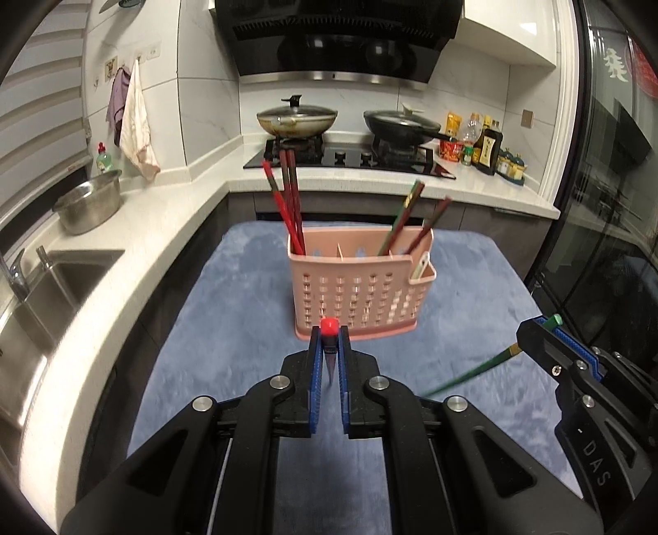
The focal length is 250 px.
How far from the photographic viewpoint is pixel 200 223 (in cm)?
57.0

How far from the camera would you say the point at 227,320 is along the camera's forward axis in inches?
14.77

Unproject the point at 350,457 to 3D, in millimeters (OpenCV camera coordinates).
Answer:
(24, 216, 227)

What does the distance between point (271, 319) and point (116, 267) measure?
0.338 metres

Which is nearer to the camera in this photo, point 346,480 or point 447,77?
point 346,480

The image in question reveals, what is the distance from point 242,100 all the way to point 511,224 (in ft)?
4.482

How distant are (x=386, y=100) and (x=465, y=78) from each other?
48.3cm

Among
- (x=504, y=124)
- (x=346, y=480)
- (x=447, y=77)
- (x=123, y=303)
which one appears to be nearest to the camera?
(x=346, y=480)

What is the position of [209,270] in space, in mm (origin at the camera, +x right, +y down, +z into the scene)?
(-237, 7, 463)

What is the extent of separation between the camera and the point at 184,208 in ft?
1.814

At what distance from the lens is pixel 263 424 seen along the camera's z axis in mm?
62

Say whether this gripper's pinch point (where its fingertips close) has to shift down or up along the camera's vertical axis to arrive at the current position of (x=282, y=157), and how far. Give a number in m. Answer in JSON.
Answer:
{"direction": "up", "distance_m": 0.162}

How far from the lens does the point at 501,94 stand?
0.925m

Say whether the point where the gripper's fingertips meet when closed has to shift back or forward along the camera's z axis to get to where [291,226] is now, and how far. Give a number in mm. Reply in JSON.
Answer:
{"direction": "forward", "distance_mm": 166}

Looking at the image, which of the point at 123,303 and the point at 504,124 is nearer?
the point at 123,303

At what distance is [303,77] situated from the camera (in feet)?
3.049

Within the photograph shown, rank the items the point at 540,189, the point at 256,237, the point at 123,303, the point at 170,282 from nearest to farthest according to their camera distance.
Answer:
the point at 123,303 < the point at 170,282 < the point at 256,237 < the point at 540,189

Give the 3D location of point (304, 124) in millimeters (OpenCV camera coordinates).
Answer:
(-88, -506, 798)

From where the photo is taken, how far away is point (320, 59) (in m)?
0.836

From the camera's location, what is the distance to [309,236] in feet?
1.035

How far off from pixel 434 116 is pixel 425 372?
1.272 meters

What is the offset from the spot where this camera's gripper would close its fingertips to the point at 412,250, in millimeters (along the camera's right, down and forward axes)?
(95, -54, 148)

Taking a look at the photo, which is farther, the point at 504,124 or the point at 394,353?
the point at 504,124

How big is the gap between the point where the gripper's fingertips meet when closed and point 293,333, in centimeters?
24.8

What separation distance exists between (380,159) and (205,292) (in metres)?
0.785

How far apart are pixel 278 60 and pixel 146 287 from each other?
1064 millimetres

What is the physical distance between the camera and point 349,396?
3.02 inches
